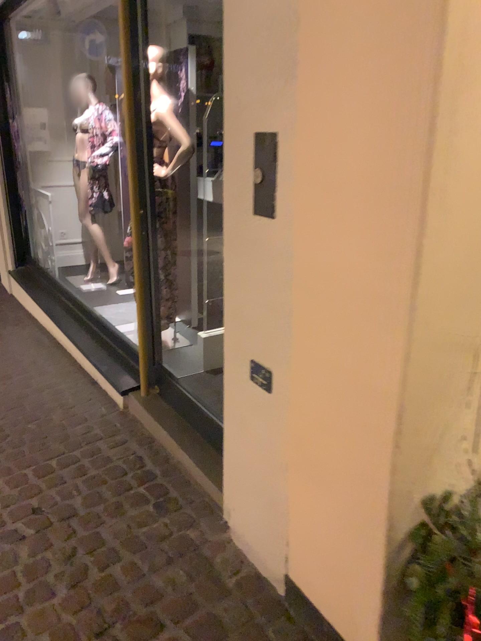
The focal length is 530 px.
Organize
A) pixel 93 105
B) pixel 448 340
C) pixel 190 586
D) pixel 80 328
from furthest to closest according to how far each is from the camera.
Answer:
pixel 93 105 > pixel 80 328 > pixel 190 586 > pixel 448 340

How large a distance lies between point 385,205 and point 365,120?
17 cm

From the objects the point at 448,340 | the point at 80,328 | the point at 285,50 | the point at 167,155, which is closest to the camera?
the point at 448,340

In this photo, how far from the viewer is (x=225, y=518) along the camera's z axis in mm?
1973

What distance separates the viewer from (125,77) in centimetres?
224

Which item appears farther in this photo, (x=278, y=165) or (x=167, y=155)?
(x=167, y=155)

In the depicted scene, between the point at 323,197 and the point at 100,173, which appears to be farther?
the point at 100,173

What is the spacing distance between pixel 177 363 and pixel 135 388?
365mm

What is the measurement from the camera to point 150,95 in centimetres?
229

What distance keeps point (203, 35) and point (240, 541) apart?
2020mm

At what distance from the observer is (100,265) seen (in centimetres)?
480

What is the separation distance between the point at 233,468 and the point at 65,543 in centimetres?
68

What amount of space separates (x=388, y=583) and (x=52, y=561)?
118cm

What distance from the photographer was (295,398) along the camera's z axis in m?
1.41

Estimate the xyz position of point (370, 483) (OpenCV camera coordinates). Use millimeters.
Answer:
(293, 379, 1184)

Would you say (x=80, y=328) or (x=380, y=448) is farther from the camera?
(x=80, y=328)

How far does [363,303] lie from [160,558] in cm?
123

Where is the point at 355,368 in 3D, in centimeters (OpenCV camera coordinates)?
(25, 12, 116)

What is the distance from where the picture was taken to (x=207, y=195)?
2.46 meters

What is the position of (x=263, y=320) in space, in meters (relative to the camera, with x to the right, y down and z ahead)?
(0.07, 0.02, 1.50)

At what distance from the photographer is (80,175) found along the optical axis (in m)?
4.63

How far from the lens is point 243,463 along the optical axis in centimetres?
175

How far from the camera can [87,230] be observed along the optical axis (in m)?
4.77
